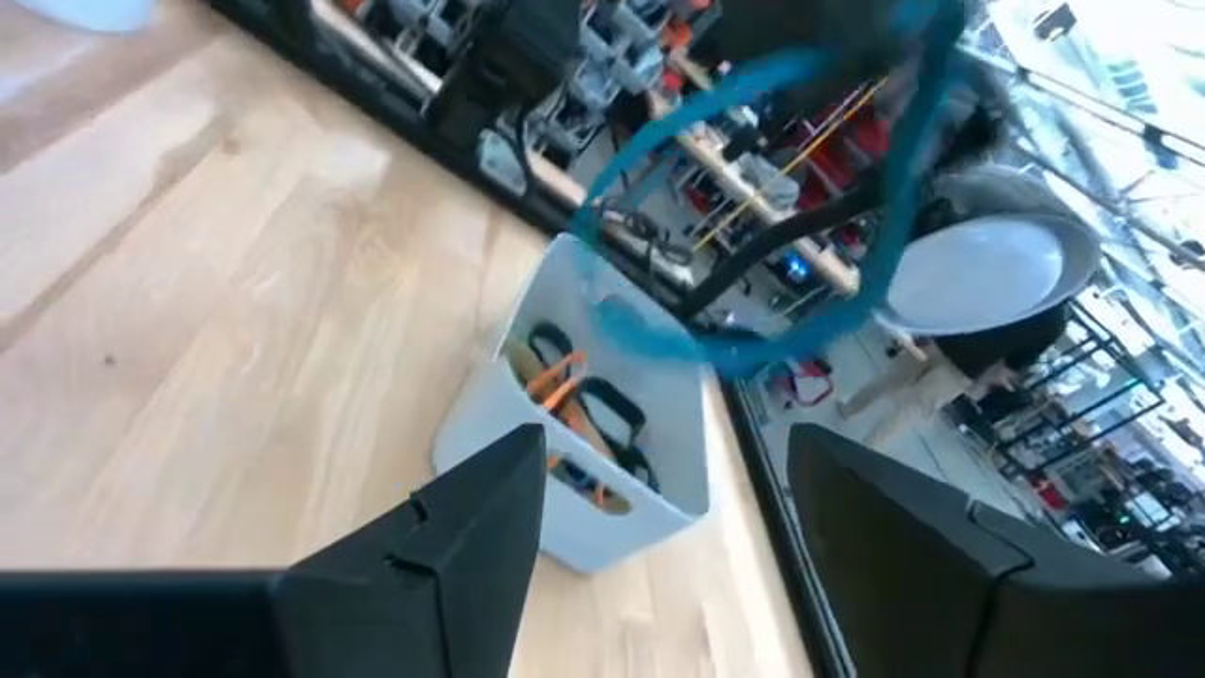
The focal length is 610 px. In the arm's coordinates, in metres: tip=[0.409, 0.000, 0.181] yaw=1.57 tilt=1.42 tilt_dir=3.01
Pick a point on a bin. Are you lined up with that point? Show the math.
Bin: at (626, 488)
Where the gripper would land if it went straight down: below the picture
Gap right in the picture ~ 0.093 m
Gap up in the picture ~ 0.132 m
Picture right, in the arm's axes = (cos(yaw), sin(yaw)) = (cos(1.57), sin(1.57)) = (0.001, 1.000)
Picture up, in the arm's axes = (-sin(yaw), cos(yaw)) = (-1.000, 0.001)
Move = gap right * picture right + gap up * picture up = 0.093 * (0.001, 1.000) + 0.132 * (-1.000, 0.001) = (-0.132, 0.093) m
Goal = tip + move = (0.409, 0.000) + (-0.132, 0.093) = (0.277, 0.093) m
Distance to move = sqrt((-0.132)**2 + 0.093**2) = 0.161 m
Lined up (within 0.02 m)? 0.161 >= 0.02, so no
